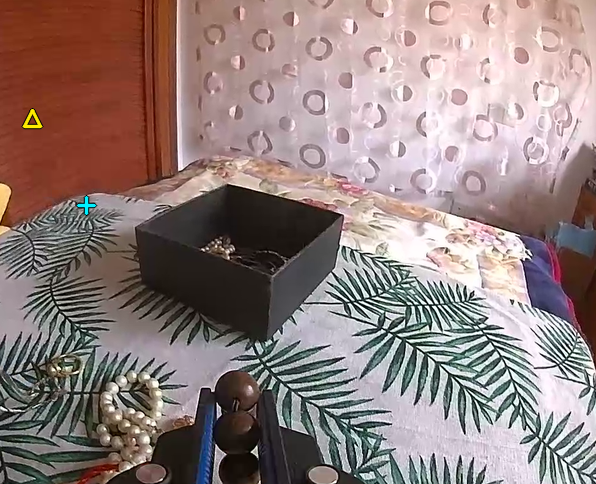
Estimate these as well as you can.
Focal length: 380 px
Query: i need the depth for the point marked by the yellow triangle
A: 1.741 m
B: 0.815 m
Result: B
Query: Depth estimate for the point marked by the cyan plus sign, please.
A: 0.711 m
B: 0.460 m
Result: B
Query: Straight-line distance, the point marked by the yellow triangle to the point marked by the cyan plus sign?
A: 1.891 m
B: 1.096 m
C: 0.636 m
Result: C
